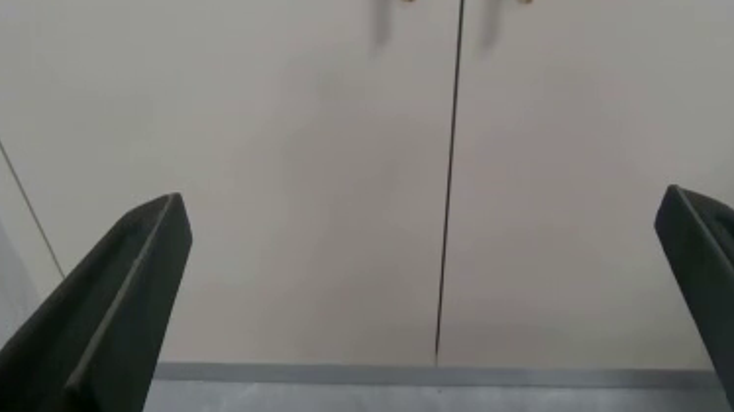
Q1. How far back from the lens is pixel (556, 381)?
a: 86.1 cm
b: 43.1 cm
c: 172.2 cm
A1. a

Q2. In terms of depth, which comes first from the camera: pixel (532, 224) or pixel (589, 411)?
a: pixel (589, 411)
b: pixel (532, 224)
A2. b

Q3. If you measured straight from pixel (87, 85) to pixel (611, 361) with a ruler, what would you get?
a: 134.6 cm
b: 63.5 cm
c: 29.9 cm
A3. b

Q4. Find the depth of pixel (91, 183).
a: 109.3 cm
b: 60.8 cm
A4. b

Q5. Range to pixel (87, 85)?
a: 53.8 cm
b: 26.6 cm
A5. a

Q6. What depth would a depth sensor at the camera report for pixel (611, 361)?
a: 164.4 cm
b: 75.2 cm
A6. b

